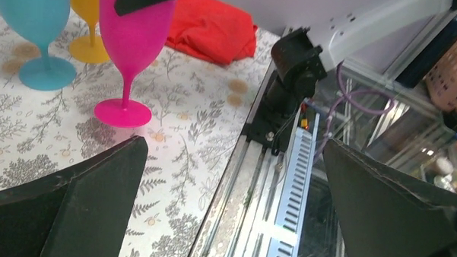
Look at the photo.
Identify whether the floral cloth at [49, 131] is left or right of the gripper in the image.
Answer: I'd say left.
Tell me whether the jaws would still fall short of the floral cloth once pushed 220 mm along their axis.
Answer: no
